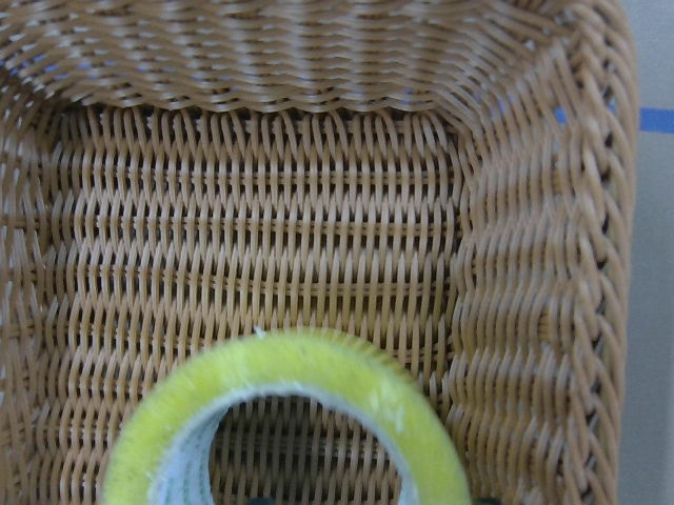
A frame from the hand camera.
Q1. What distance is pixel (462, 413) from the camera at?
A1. 18.5 cm

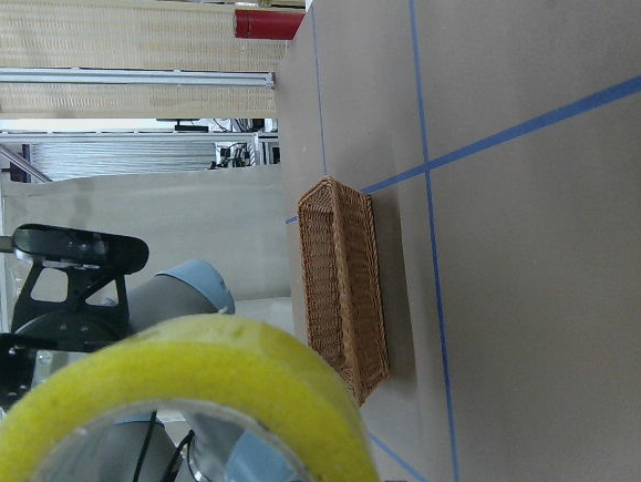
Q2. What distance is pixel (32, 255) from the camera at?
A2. 32.9 cm

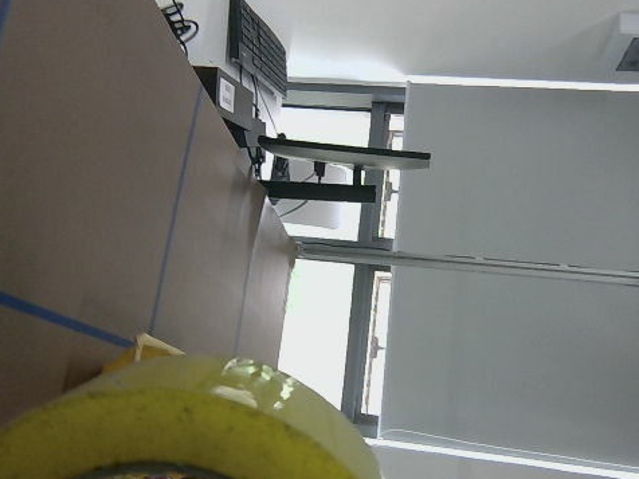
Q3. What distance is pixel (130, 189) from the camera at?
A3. 74.6 cm

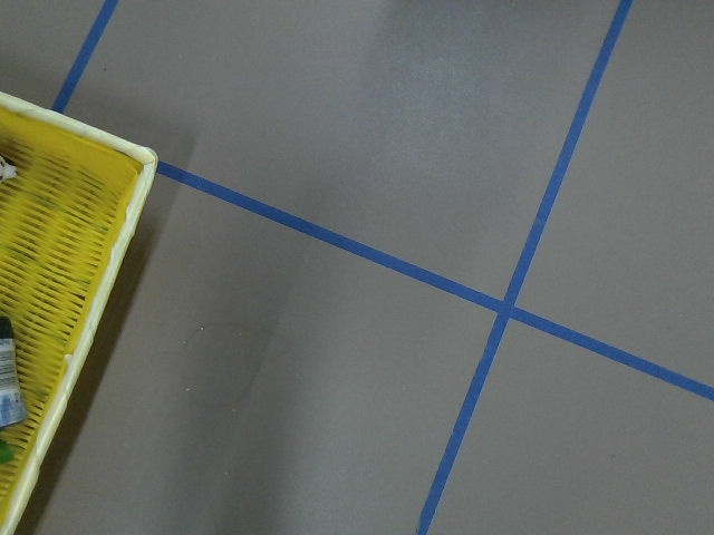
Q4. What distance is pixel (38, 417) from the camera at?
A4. 39.2 cm

